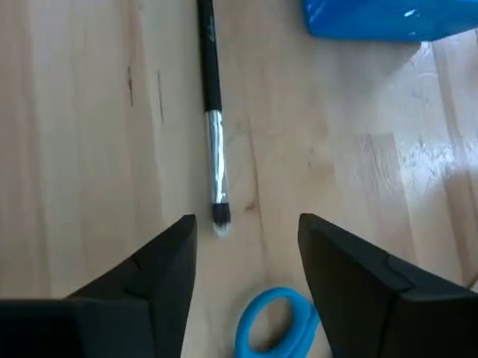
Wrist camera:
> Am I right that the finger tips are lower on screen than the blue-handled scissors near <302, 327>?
Nope.
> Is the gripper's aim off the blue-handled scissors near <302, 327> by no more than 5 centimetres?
Nope
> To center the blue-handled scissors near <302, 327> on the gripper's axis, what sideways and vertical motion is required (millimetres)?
To center the blue-handled scissors near <302, 327> on the tool axis, the gripper moves 24 millimetres to the right and 57 millimetres down.
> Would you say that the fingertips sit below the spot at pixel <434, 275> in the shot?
Nope.
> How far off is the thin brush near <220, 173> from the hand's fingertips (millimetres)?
The gap from the gripper tips to the thin brush near <220, 173> is around 42 millimetres.
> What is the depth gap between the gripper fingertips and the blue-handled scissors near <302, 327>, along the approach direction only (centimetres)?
In the pointing direction, the distance still to close between the jaws and the blue-handled scissors near <302, 327> is 1.5 centimetres.
